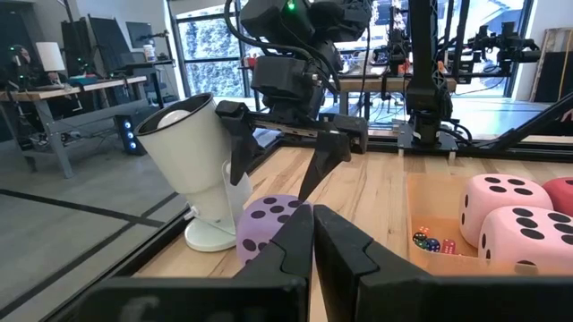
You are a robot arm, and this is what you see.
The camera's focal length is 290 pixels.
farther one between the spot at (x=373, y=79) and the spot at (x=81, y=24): The spot at (x=81, y=24)
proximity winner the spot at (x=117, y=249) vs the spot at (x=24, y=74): The spot at (x=117, y=249)
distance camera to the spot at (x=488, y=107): 353cm
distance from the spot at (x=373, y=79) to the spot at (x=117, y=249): 194cm
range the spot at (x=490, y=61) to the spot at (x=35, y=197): 382cm
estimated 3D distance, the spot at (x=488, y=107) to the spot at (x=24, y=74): 512cm
